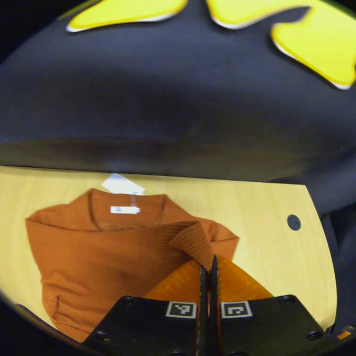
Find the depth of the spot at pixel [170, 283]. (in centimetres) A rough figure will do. 9 centimetres
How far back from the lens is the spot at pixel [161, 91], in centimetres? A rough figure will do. 15 centimetres
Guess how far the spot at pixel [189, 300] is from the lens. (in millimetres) 72 millimetres
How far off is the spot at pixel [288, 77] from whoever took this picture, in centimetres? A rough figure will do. 11 centimetres
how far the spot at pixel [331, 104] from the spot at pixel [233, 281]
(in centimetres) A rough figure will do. 22 centimetres
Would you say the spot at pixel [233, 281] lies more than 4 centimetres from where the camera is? yes
